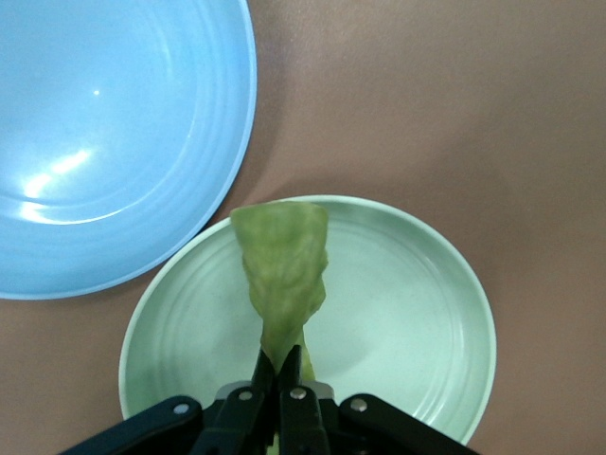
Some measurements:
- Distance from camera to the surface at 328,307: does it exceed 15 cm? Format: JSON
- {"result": true}
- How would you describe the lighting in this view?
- Rather dim, with some bright glare
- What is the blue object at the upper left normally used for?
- It is a plate, normally used for holding or serving food.
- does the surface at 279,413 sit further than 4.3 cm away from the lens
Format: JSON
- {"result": true}
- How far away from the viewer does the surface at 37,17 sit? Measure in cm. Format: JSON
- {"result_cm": 16.0}
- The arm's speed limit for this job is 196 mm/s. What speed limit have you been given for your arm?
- My arm's speed limit is 196 mm/s.
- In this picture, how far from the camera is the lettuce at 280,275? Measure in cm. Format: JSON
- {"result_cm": 14.0}
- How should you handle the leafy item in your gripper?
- Grip it gently to avoid tearing it
